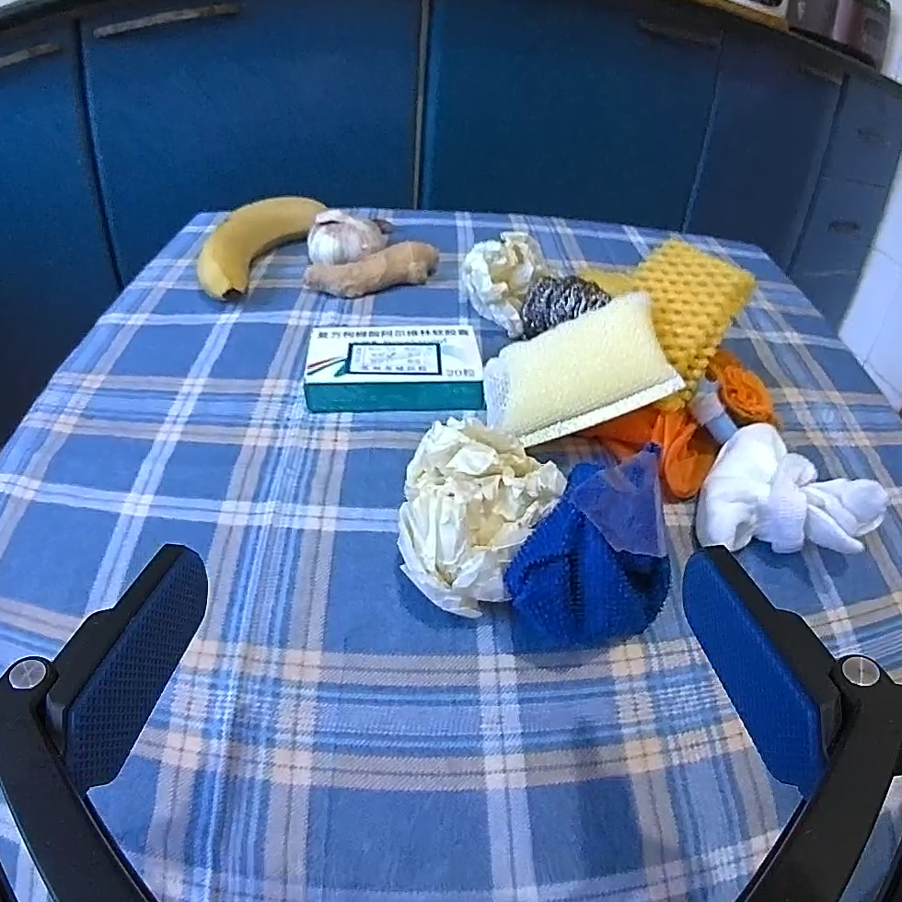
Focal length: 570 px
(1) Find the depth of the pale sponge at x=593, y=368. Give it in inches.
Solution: 9.6in
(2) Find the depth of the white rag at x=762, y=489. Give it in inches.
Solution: 8.4in
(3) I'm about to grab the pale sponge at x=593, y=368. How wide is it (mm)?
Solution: 48mm
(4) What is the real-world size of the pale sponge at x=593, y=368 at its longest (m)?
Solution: 0.083m
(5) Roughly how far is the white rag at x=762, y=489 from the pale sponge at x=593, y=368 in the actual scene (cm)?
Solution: 9.3cm
